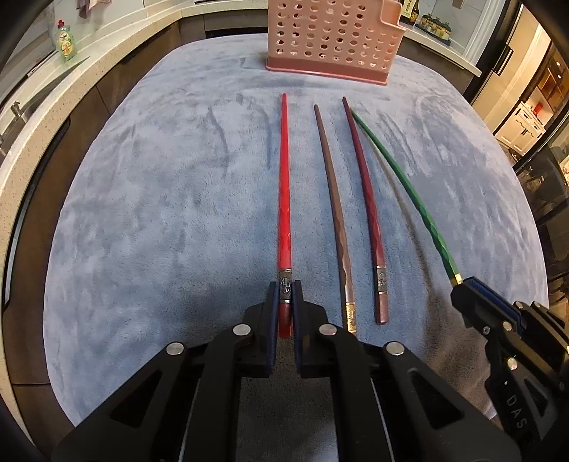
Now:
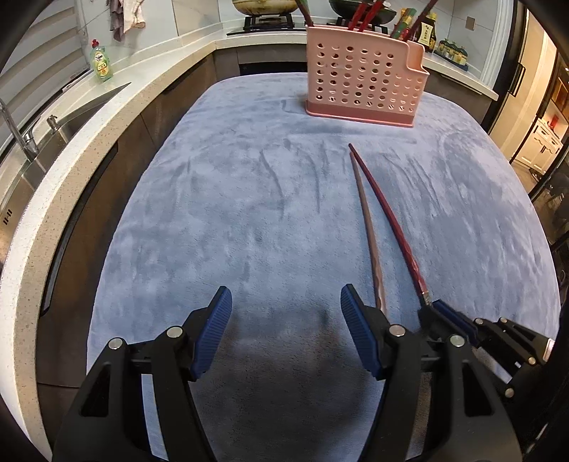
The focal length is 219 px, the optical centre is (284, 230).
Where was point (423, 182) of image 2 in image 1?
[396, 139]
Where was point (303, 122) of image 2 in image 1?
[260, 76]
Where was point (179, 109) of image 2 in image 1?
[138, 78]
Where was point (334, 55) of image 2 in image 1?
[297, 6]
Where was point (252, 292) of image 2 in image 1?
[187, 265]
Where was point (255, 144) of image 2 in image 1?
[204, 100]
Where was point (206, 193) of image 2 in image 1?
[147, 155]
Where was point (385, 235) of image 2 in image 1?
[350, 194]
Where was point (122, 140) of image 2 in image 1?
[75, 114]
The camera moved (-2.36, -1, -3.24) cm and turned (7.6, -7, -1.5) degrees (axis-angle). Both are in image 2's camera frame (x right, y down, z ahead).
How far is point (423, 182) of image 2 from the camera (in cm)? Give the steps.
Match in image 1: (396, 139)
Lens distortion: too large to triangulate
Estimated depth ≈ 22.9 cm
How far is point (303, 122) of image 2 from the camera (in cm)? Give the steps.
Match in image 1: (260, 76)
Lens distortion: too large to triangulate
Estimated depth ≈ 29.3 cm
